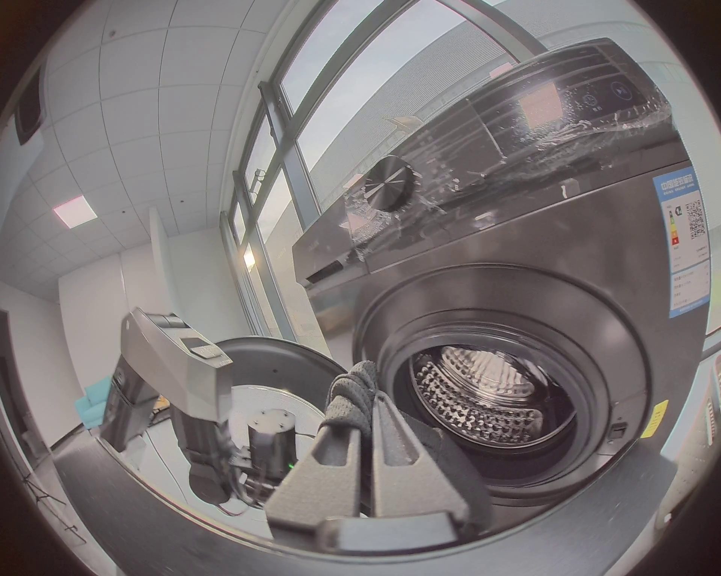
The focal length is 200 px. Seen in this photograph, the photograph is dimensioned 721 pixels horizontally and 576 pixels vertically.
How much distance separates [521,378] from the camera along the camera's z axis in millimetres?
389

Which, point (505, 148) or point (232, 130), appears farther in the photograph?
point (232, 130)

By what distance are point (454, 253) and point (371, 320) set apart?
16.4 centimetres

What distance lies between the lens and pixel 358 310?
0.997ft

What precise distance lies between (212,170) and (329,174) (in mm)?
2251

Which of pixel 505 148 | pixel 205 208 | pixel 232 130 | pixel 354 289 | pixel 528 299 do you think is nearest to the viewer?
pixel 505 148

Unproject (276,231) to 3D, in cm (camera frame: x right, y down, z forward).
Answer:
(-95.7, -62.5, 205.4)

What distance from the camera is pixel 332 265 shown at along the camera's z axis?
12.02 inches

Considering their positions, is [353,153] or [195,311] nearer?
[353,153]

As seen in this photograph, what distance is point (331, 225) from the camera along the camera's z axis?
28.8 cm

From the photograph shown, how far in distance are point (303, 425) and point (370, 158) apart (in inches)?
45.48

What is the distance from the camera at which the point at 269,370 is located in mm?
302

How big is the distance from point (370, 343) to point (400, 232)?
192 millimetres

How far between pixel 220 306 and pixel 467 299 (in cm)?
396.4

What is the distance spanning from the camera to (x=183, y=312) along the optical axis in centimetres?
266.1

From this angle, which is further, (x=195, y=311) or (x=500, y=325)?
(x=195, y=311)

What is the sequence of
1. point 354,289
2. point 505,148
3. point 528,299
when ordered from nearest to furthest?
point 505,148, point 528,299, point 354,289

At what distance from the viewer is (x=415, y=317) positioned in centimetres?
24.1

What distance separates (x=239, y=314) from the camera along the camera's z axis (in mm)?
3239

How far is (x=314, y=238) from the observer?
13.01 inches

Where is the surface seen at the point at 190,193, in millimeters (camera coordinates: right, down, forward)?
(-2596, -1429, 2183)

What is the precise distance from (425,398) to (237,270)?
12.007 ft

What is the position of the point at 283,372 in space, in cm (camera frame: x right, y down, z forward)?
(-13.4, 14.8, 30.6)
